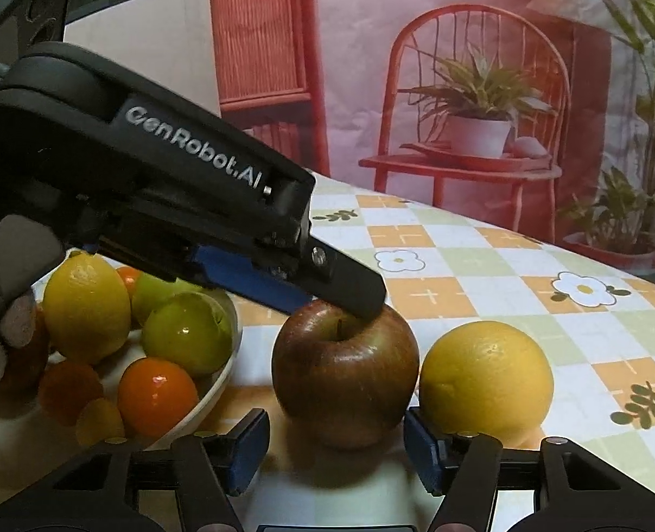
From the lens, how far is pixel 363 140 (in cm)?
79.8

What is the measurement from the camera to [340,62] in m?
0.723

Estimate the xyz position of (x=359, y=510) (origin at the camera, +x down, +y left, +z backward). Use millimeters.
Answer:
(94, -12, -136)

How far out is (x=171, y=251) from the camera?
0.531 feet

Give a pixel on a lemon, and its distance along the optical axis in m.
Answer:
(84,311), 0.193 m

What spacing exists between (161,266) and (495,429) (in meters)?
0.147

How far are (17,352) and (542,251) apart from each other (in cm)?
41.5

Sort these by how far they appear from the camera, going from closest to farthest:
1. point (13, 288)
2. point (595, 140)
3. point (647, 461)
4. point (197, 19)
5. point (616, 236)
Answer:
point (13, 288) → point (647, 461) → point (595, 140) → point (616, 236) → point (197, 19)

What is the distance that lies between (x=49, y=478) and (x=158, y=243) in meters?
0.112

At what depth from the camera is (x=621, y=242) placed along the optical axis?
855 mm

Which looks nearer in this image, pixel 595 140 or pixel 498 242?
pixel 498 242

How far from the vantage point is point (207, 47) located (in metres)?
0.965

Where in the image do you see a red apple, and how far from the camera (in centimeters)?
(345,376), 14.0 centimeters

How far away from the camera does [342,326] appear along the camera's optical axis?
15.7 cm

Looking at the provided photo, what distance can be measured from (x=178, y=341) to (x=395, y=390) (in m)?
0.103

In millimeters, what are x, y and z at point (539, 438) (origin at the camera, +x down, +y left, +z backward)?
(78, -99, -158)

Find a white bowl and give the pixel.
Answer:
[217,381]

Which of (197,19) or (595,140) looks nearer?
(595,140)

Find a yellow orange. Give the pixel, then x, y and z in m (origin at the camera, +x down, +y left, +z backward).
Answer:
(486, 376), at (0.038, -0.057, -0.134)

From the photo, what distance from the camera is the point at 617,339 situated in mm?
217

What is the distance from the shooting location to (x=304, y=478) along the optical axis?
0.501ft
